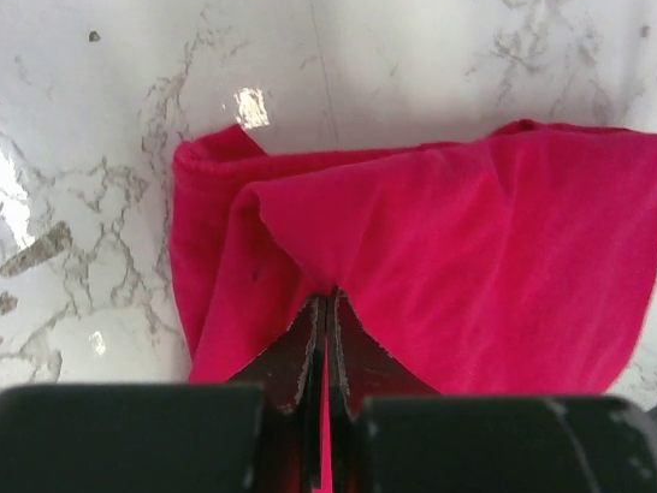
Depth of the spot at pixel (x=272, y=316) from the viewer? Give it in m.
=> 0.162m
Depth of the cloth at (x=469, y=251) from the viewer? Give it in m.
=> 0.180m
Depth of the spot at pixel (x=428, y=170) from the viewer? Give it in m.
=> 0.157m
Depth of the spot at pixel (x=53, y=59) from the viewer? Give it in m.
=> 0.137m
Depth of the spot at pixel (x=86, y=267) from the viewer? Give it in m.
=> 0.163m
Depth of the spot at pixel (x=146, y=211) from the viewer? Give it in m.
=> 0.164m
